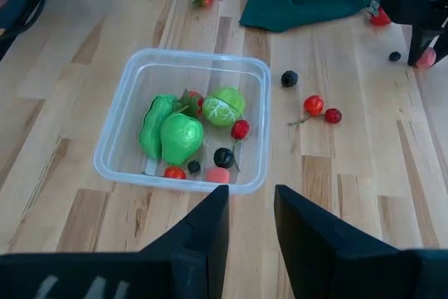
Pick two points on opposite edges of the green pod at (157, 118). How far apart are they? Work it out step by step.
True span: about 8.0 cm
Edge pixels: (147, 154), (164, 95)
Apparent span = sqrt((164 - 147)^2 + (154 - 95)^2) = 61 px
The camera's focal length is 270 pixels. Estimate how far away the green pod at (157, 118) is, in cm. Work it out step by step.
Distance from the camera = focal length * true span / apparent span = 270 * 8.0 / 61 = 35.4 cm
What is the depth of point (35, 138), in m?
0.35
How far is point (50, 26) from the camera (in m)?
0.45
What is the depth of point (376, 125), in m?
0.37
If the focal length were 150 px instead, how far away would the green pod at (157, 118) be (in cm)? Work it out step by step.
Distance from the camera = focal length * true span / apparent span = 150 * 8.0 / 61 = 19.7 cm
